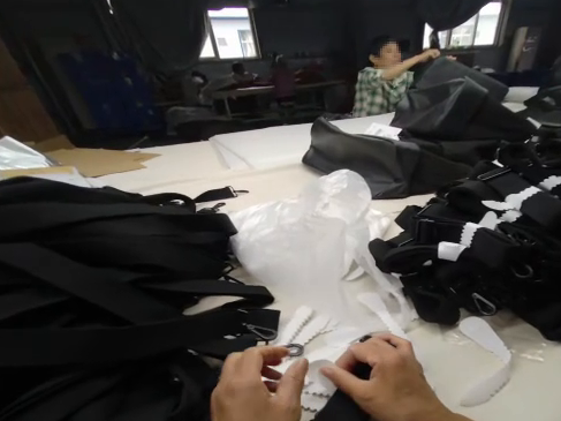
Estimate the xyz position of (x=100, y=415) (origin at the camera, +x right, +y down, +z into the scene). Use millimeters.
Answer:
(-141, 214, 275)

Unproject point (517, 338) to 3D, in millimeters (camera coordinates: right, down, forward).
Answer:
(286, 202, 374)

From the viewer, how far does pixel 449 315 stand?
0.41 m

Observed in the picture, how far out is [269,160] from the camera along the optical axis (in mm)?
1288

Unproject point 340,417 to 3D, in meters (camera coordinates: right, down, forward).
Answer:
(0.052, 0.238, 0.276)

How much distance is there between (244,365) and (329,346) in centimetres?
15.3

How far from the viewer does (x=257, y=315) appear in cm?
44.6

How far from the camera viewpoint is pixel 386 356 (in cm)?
29.3

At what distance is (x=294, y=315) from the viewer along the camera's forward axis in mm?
473

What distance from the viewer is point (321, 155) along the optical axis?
3.737ft

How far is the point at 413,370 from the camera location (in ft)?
0.93

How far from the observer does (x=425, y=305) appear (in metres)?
0.42

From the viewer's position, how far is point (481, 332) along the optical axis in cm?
38.4

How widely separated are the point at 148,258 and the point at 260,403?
1.003ft

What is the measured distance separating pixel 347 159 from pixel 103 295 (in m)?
0.79
